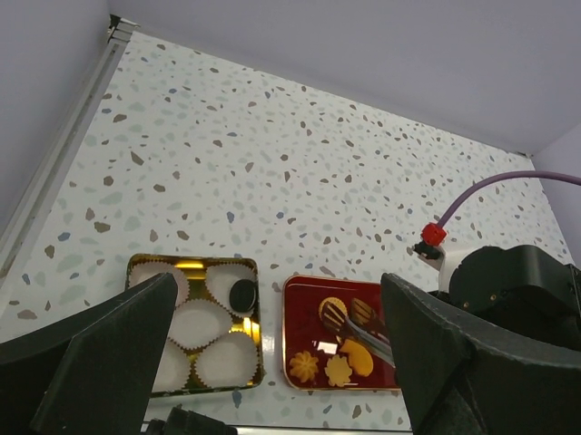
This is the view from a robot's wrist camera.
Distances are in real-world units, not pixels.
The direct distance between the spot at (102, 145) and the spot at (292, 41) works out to 18 inches.
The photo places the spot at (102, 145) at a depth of 23 inches.
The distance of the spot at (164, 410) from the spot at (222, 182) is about 14 inches.
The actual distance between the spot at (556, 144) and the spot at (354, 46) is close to 27 inches.
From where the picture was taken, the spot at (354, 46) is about 31 inches away.
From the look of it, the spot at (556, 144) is 40 inches from the camera.
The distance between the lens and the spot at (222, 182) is 24 inches.
